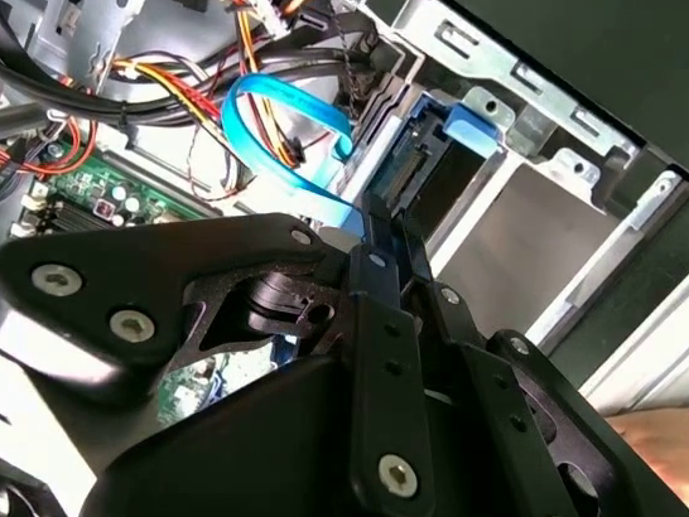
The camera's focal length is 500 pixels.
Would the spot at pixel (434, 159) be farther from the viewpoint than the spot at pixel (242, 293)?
yep

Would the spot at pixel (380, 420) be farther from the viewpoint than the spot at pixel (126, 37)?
nope

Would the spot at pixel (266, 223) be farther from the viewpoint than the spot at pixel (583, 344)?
nope

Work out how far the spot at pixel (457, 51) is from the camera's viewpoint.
13.8 cm

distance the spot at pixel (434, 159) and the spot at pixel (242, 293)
8.7 cm

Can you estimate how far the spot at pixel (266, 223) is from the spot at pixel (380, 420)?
5.8 cm

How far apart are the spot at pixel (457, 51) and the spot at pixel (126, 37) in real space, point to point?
22.8 cm

